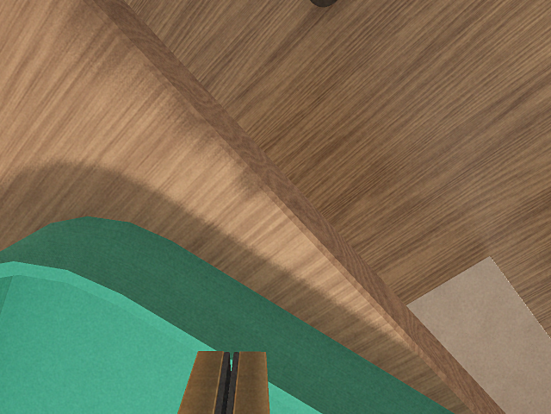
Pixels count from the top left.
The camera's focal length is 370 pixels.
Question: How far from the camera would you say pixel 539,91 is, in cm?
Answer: 91.3 cm.

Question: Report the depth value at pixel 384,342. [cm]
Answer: 15.8 cm.

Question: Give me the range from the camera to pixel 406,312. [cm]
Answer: 17.5 cm.

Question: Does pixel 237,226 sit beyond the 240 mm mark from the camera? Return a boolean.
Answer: False

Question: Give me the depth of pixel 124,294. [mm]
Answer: 122 mm.

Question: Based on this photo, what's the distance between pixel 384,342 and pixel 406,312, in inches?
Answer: 1.0 in.

